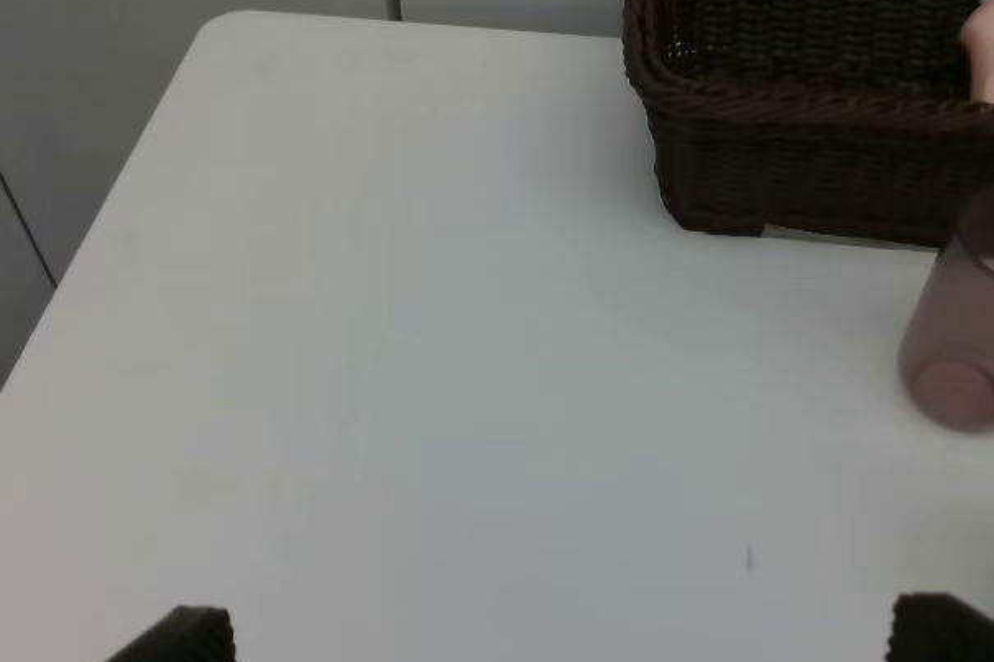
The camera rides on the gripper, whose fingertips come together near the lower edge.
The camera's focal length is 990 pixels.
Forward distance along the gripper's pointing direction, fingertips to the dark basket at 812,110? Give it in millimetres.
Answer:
Around 358 millimetres to go.
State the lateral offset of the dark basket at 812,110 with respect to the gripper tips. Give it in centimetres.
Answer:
12.3 centimetres right, more or less.
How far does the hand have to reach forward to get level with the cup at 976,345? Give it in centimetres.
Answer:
The cup at 976,345: 28.8 centimetres.
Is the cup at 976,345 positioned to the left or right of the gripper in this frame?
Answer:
Right, I think.
